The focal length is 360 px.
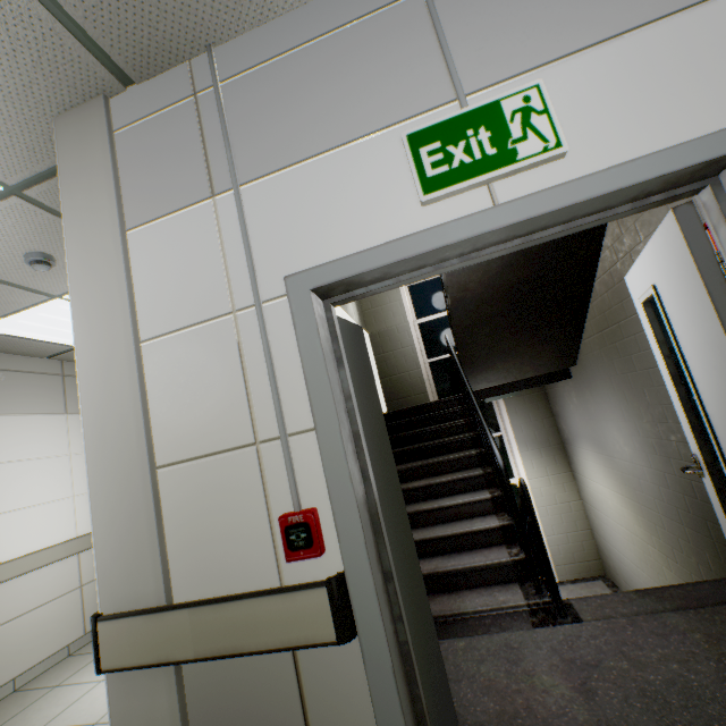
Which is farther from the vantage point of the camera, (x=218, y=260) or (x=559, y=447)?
(x=559, y=447)

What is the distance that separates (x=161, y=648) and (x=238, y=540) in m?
0.42

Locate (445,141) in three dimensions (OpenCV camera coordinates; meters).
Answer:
(0.28, -0.76, 1.24)

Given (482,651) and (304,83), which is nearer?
(304,83)

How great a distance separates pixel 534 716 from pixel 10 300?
15.1 feet

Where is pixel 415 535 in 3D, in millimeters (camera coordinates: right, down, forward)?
(485, 1592, 3340)

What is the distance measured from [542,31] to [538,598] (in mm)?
3103

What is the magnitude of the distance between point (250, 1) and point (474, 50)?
0.91 metres

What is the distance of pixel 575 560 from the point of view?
6344mm

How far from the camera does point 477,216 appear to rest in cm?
120

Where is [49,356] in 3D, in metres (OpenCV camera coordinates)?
(-3.83, -0.08, 4.43)

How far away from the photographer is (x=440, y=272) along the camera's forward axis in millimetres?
1378

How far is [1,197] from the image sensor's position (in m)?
2.06

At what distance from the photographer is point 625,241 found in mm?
3125

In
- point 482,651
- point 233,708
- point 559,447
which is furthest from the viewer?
point 559,447

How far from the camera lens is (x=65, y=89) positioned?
62.3 inches

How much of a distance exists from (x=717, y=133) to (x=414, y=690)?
6.42 ft

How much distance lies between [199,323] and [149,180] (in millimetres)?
703

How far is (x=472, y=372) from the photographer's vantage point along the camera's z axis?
4.93 metres

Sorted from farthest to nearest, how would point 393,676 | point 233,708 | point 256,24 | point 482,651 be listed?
point 482,651 > point 256,24 > point 233,708 > point 393,676

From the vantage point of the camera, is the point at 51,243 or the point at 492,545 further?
the point at 492,545

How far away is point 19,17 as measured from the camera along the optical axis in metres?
1.32

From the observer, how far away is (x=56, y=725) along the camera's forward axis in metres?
2.68
